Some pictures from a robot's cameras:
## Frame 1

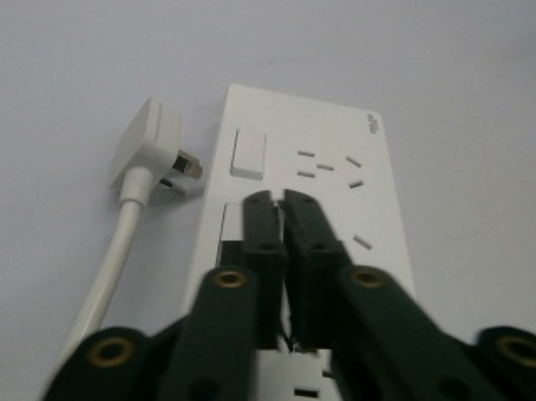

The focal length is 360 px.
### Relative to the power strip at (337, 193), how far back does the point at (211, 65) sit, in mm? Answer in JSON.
{"estimate_mm": 75}

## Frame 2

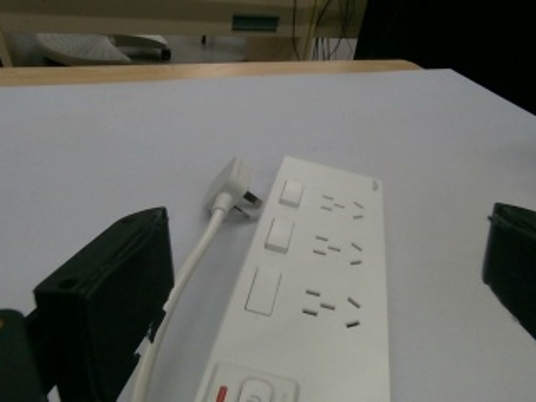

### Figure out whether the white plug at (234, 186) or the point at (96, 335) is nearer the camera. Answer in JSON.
{"estimate": "point at (96, 335)"}

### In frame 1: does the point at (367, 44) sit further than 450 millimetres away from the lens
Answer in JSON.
{"estimate": false}

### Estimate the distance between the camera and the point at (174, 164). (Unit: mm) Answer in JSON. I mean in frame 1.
{"estimate_mm": 158}

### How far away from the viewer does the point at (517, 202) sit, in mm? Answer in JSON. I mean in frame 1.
{"estimate_mm": 221}

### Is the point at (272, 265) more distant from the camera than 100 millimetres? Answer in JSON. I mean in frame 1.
{"estimate": false}

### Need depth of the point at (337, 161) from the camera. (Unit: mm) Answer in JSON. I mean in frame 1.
{"estimate_mm": 174}

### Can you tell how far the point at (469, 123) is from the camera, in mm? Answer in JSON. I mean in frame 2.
{"estimate_mm": 482}

